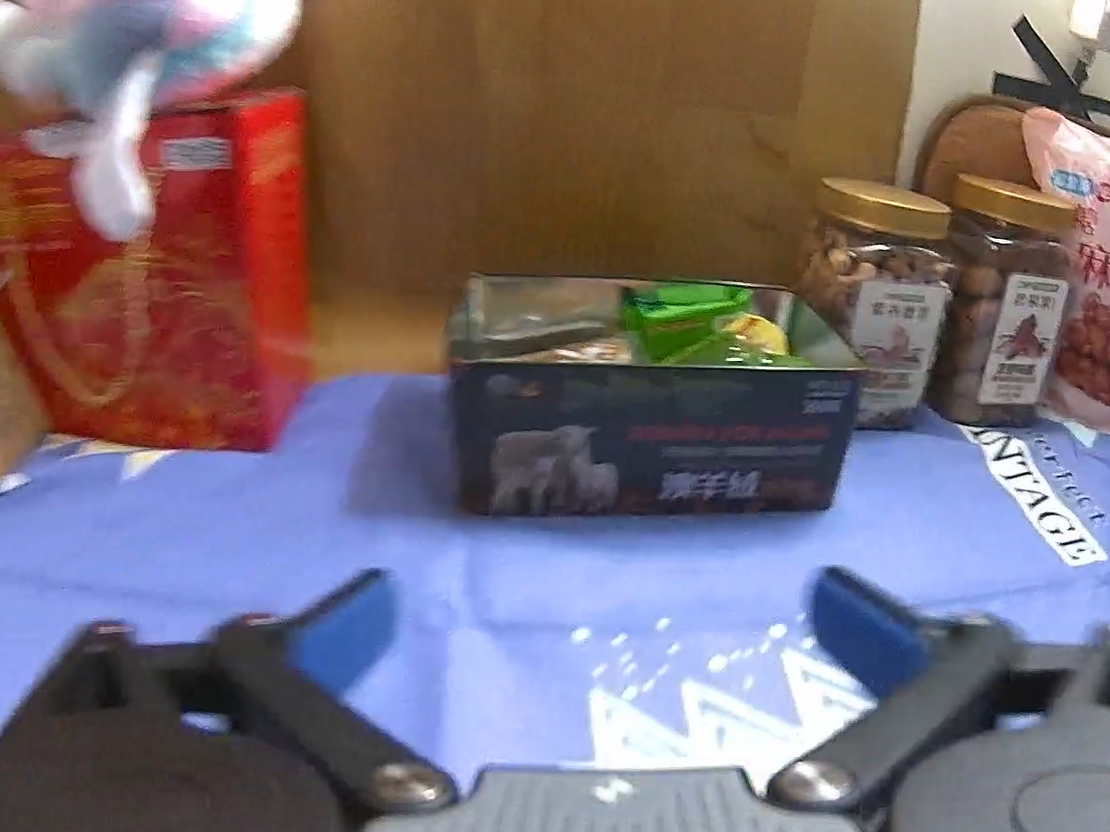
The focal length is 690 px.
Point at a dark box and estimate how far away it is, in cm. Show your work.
Position in the image: (546, 437)
Opposite edges: (452, 400), (857, 400)
Apparent size = 857 - 452 = 405 px
Actual size ≈ 19.2 cm
Distance from the camera = focal length * actual size / apparent size = 690 * 19.2 / 405 = 32.7 cm
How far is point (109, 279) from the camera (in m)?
0.290
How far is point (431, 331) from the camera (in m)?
0.465
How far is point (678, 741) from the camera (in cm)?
23.0
